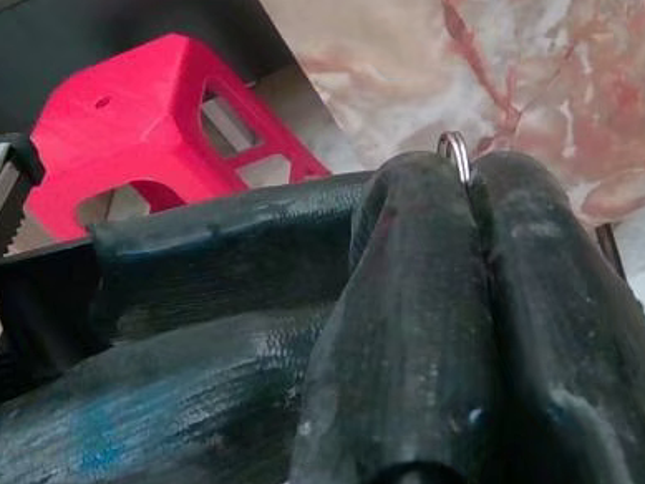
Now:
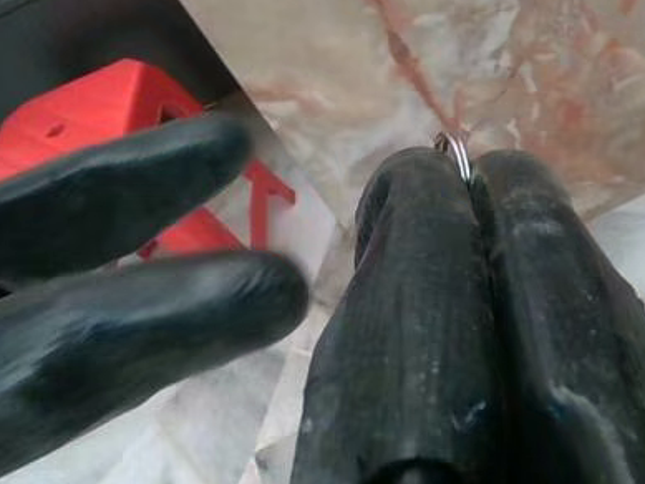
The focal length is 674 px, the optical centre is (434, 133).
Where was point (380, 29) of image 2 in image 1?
[436, 1]
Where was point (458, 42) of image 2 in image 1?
[515, 17]
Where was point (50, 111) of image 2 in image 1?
[98, 84]
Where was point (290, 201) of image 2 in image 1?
hidden
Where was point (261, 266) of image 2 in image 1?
moved
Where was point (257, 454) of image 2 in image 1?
hidden
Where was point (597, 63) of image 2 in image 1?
out of view
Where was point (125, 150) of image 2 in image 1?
moved
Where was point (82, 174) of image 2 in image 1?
moved
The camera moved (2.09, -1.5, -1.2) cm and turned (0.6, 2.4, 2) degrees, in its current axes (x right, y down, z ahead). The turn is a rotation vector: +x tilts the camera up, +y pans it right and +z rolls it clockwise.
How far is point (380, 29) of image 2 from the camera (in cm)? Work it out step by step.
In image 1: (436, 1)
Lens distortion: small
Without the rotation = (436, 1) rotated by (-0.6, -2.4, -2) degrees = (403, 9)
Shift in x = 403 - 380 = 23 px
Pixels from centre = 403 - 434 = -31 px
Depth = (focal length * move right - pixels from centre * move ahead) / shift = (674 * 2.09 - (-31) * (-1.2)) / 23 = (1408.66 - 37.2) / 23 = 1371.46 / 23 = 59.6 cm
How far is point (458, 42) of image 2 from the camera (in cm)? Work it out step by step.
In image 1: (515, 17)
Lens distortion: small
Without the rotation = (515, 17) rotated by (-0.6, -2.4, -2) degrees = (482, 22)
Shift in x = 482 - 458 = 24 px
Pixels from centre = 482 - 434 = 48 px
Depth = (focal length * move right - pixels from centre * move ahead) / shift = (674 * 2.09 - 48 * (-1.2)) / 24 = (1408.66 - (-57.6)) / 24 = 1466.26 / 24 = 61.1 cm
